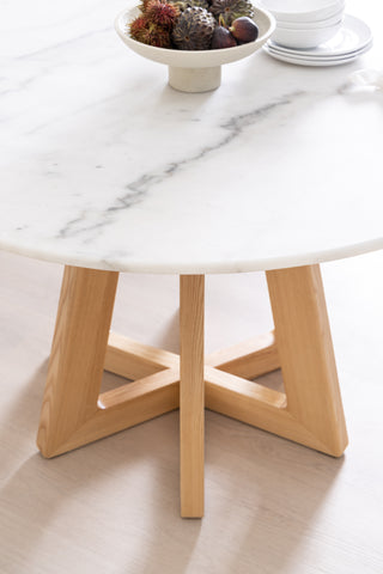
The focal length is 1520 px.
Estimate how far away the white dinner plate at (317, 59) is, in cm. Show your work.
Edges: (263, 50), (367, 52)
True size ~ 22.8 cm
Apparent size = sqrt((367 - 263)**2 + (52 - 50)**2) = 104 px
Distance from the camera = focal length * true size / apparent size = 1520 * 22.8 / 104 = 333.2 cm
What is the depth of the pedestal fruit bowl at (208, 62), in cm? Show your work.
Edges: (115, 28), (275, 29)
True size ~ 33.2 cm
Apparent size = sqrt((275 - 115)**2 + (29 - 28)**2) = 160 px
Distance from the camera = focal length * true size / apparent size = 1520 * 33.2 / 160 = 315.4 cm
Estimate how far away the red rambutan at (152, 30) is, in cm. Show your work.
Edges: (130, 23), (170, 45)
True size ~ 9.5 cm
Apparent size = sqrt((170 - 130)**2 + (45 - 23)**2) = 46 px
Distance from the camera = focal length * true size / apparent size = 1520 * 9.5 / 46 = 313.9 cm
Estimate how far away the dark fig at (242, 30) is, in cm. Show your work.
Edges: (229, 30), (258, 30)
True size ~ 6.0 cm
Apparent size = 258 - 229 = 29 px
Distance from the camera = focal length * true size / apparent size = 1520 * 6.0 / 29 = 314.5 cm
